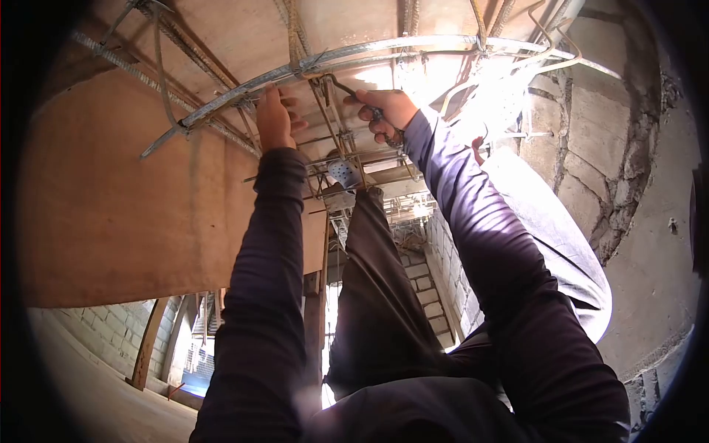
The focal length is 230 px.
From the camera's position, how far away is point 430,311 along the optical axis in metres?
2.42

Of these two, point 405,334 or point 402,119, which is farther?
point 405,334

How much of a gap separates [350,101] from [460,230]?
26.4 cm

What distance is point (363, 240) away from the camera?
0.68 meters

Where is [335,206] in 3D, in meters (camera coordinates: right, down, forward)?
(-0.120, -0.075, 1.055)

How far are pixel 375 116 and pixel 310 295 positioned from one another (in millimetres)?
859

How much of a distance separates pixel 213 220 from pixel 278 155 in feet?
0.78

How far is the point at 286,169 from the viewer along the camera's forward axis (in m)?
0.31

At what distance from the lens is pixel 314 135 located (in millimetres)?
685

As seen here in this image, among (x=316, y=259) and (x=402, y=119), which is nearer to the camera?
(x=402, y=119)

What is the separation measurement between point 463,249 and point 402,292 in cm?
27.4

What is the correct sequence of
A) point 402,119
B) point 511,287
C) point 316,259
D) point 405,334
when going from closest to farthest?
point 511,287
point 402,119
point 405,334
point 316,259

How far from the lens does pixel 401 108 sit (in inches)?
10.96

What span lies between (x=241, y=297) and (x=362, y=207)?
2.061ft

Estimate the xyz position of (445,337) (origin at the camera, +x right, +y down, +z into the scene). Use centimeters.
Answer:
(85.7, 118.5, 199.0)

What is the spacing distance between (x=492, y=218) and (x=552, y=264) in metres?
0.14

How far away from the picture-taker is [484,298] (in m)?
0.24

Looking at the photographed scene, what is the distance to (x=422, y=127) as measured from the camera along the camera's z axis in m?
0.27

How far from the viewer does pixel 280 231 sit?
0.28m

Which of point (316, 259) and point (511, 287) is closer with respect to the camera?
point (511, 287)

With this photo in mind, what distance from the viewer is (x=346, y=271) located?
1.966 ft

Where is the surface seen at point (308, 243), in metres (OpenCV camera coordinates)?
(-0.280, 0.115, 1.175)

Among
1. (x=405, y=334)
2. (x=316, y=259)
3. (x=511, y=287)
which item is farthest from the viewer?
(x=316, y=259)
